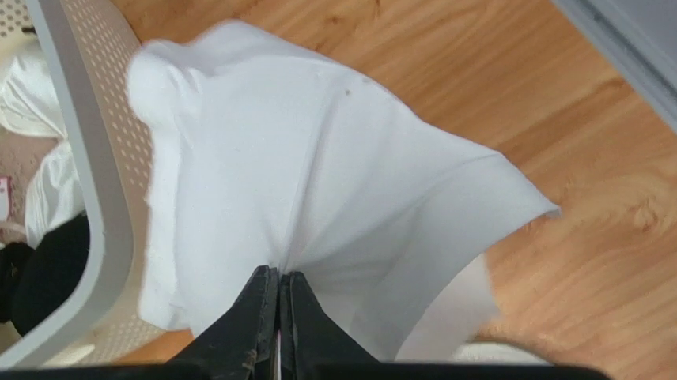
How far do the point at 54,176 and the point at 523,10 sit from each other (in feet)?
1.384

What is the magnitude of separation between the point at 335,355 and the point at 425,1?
0.417 metres

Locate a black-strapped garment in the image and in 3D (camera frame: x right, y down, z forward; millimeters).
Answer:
(44, 273), at (-236, 67, 382)

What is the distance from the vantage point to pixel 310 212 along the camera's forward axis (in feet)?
0.494

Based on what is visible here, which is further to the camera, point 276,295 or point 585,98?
point 585,98

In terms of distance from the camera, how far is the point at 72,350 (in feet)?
0.940

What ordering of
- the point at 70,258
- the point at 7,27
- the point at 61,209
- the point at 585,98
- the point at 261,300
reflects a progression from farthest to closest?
the point at 7,27 > the point at 61,209 > the point at 585,98 > the point at 70,258 > the point at 261,300

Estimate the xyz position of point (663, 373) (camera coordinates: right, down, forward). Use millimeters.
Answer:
(217, 124, 357)

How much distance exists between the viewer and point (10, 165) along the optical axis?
0.480m

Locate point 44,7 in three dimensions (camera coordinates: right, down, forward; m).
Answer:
(-0.176, -0.110, 0.294)

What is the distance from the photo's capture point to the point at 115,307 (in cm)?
27.5

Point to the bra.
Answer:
[318, 178]

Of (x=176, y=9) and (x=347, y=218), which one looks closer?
(x=347, y=218)

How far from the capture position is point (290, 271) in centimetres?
14.5

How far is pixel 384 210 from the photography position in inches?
6.10

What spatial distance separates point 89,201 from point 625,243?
355mm

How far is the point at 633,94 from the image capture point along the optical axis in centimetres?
40.1

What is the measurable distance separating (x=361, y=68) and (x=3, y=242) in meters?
0.370

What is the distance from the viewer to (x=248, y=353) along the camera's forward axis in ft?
0.271
